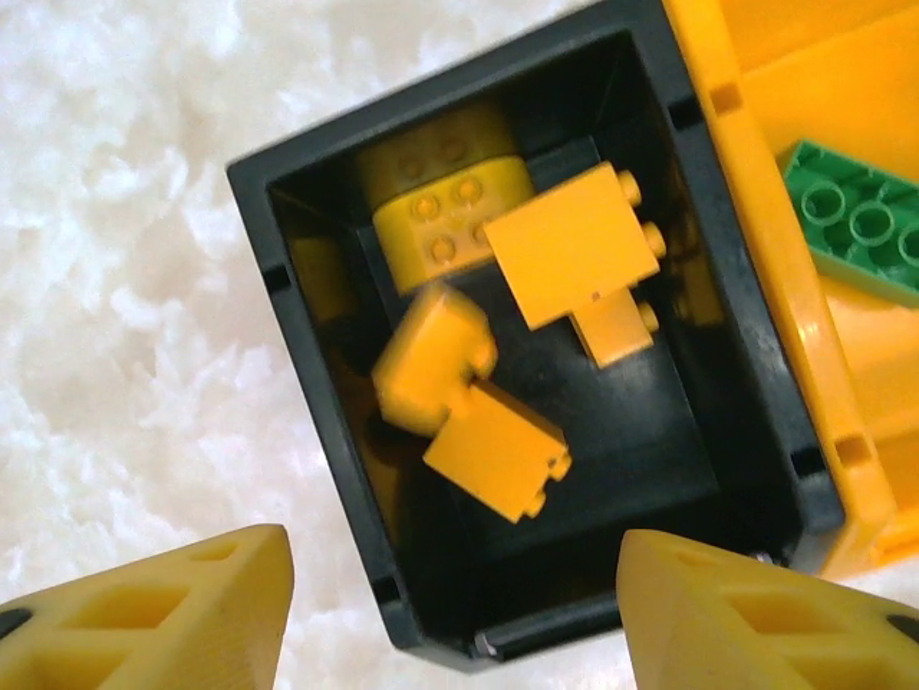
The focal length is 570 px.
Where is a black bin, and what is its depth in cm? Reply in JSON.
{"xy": [691, 434], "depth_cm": 21.2}
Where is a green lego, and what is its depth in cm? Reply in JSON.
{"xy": [856, 212], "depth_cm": 18.0}
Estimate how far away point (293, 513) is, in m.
0.241
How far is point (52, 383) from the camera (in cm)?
25.5
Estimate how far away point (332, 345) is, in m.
0.162
